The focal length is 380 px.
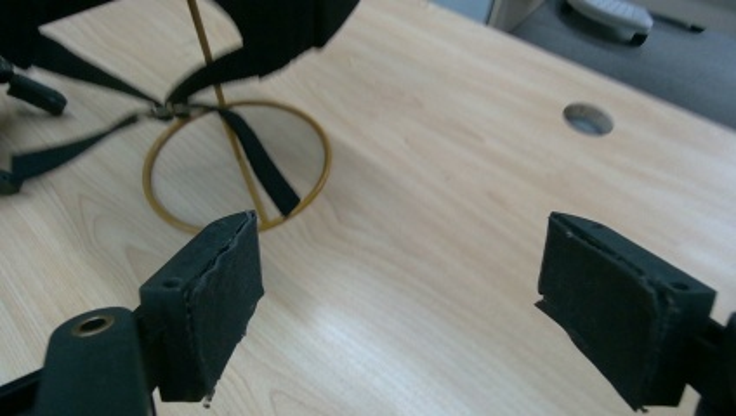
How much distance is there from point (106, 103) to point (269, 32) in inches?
11.29

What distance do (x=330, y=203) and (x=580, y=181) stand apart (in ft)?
0.730

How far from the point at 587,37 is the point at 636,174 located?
162.6 centimetres

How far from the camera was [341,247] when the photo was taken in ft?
0.935

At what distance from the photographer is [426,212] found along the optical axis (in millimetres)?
307

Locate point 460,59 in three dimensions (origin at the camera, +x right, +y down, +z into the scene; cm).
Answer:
(10.8, -17.2, 43.6)

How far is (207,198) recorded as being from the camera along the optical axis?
0.306 metres

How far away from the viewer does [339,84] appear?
39.9 centimetres

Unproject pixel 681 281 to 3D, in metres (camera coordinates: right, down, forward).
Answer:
(0.054, 0.013, 0.064)

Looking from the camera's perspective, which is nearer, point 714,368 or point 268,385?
point 714,368

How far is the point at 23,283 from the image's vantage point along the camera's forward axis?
25.8cm

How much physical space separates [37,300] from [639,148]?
51.1cm

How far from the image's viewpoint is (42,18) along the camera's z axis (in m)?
0.152

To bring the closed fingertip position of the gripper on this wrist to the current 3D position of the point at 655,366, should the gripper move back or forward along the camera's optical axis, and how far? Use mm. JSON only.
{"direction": "back", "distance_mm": 48}

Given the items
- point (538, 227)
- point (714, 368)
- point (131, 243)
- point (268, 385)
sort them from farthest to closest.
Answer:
point (538, 227), point (131, 243), point (268, 385), point (714, 368)

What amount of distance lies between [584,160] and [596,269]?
319 millimetres

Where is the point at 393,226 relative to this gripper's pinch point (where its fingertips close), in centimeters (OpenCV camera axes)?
(1.1, 0.8, 18.5)

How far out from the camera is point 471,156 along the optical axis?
1.133ft

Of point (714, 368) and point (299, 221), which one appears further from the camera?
point (299, 221)

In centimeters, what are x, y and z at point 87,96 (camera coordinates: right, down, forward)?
(-27.9, -11.1, 37.3)

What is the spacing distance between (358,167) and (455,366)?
0.581ft

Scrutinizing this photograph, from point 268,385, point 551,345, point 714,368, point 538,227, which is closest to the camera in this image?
point 714,368

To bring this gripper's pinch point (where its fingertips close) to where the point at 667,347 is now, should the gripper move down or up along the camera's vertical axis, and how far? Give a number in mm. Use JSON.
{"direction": "down", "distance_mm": 17}

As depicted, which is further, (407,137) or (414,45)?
(414,45)

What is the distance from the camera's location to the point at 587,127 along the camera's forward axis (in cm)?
37.7

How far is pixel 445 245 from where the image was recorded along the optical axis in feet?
0.951

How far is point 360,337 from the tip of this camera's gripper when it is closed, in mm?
156
